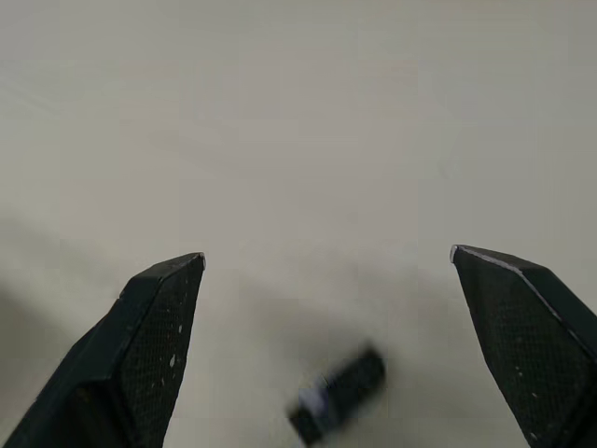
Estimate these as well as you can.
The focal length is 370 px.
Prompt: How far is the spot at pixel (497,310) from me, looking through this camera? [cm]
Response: About 8 cm from the camera.

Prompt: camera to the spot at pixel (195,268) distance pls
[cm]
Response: 10 cm, roughly.

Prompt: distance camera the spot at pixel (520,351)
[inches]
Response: Roughly 3 in from the viewpoint.

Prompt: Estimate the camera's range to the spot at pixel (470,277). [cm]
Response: The camera is 9 cm from the spot at pixel (470,277).

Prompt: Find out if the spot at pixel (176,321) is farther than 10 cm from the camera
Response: No

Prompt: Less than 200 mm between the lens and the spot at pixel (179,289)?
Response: Yes

